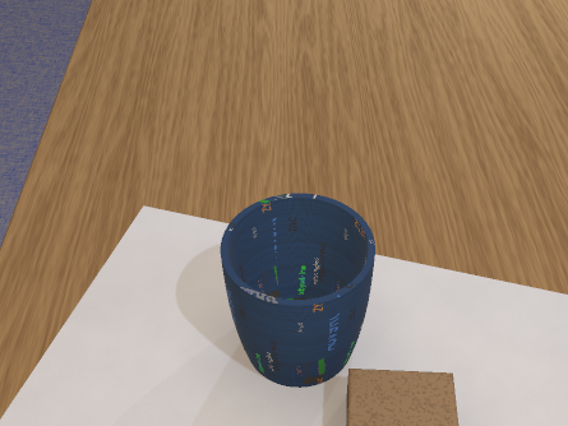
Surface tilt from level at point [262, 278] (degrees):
83
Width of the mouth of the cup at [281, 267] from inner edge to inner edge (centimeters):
6.3
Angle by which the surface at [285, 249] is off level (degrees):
86
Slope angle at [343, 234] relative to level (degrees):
89
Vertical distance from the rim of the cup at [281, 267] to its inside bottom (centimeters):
6.8
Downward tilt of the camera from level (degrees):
44
